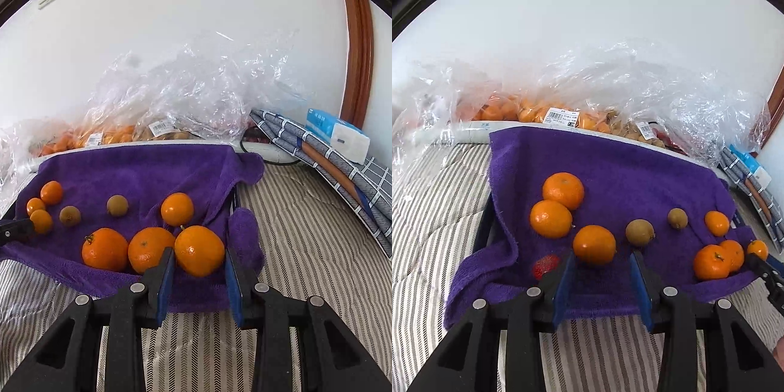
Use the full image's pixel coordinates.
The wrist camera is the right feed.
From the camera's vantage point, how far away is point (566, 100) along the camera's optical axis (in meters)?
0.31

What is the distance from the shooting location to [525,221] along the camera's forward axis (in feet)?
0.53

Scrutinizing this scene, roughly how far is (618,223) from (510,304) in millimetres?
140

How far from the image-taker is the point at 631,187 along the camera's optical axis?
236mm

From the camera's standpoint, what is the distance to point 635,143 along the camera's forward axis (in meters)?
0.27

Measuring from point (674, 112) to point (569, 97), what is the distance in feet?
0.69

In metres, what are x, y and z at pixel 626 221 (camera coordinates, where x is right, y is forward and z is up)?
(0.042, 0.195, -0.027)

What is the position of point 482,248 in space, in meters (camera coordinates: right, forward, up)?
(-0.072, 0.108, -0.034)

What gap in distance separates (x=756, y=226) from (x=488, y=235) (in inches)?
18.39

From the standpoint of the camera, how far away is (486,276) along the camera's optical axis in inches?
3.52

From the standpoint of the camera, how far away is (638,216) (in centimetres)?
20.4

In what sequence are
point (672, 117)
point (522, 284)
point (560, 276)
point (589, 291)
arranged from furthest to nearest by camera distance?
point (672, 117)
point (589, 291)
point (522, 284)
point (560, 276)

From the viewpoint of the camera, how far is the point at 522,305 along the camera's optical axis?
65 mm

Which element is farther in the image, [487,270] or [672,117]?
[672,117]

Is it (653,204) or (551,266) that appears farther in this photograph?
(653,204)

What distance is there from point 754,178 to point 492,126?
494 mm

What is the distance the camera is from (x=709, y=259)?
0.470 ft
